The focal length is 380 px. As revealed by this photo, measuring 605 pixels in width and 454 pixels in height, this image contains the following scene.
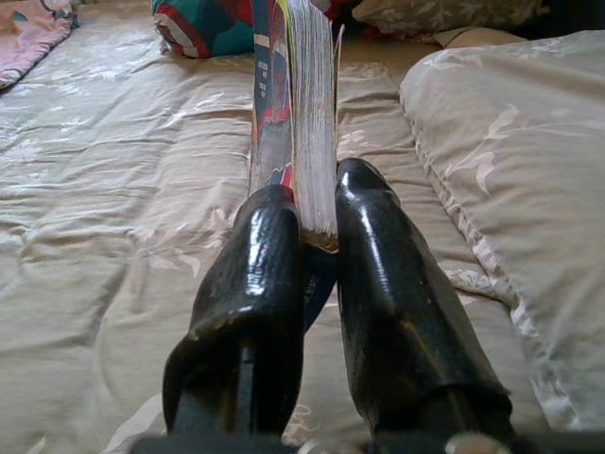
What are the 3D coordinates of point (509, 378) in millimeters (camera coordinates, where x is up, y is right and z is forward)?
(-128, 173, 311)

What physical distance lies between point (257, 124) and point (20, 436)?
1.087 feet

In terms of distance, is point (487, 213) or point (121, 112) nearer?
point (487, 213)

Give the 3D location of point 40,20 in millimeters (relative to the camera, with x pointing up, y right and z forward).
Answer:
(574, -730, 1071)

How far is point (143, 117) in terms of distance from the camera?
2.334 feet

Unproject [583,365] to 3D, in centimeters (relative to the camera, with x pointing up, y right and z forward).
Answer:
(-9.9, 19.9, 26.4)

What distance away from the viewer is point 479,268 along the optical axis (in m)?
0.395

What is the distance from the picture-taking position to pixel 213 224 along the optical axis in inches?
18.83

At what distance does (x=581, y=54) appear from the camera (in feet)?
1.754

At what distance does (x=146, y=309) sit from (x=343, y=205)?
0.370 metres

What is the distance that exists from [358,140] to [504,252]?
32.7 cm

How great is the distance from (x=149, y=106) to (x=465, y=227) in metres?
0.623

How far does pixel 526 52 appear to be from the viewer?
21.95 inches

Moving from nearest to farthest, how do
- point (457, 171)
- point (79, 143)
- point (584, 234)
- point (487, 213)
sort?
1. point (584, 234)
2. point (487, 213)
3. point (457, 171)
4. point (79, 143)

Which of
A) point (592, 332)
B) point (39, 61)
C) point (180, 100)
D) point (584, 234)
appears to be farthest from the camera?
point (39, 61)

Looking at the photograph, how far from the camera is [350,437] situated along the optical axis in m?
0.290

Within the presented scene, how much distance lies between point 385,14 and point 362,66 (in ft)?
0.440

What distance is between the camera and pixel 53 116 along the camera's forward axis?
734 mm

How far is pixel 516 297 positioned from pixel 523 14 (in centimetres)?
80.5

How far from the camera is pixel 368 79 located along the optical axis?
770 millimetres

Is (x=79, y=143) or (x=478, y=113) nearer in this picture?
(x=478, y=113)

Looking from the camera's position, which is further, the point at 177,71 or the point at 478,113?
the point at 177,71

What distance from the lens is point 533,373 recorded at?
0.301m
